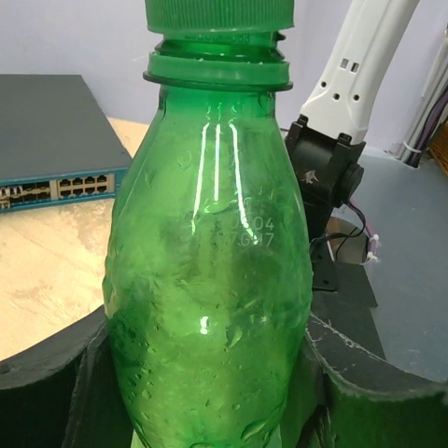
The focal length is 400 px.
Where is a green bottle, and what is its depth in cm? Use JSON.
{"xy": [209, 277], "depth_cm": 8.1}
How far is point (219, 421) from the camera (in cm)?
9.1
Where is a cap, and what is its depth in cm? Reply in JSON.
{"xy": [201, 19], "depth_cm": 7.3}
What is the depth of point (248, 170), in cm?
8.1
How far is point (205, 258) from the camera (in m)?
0.08
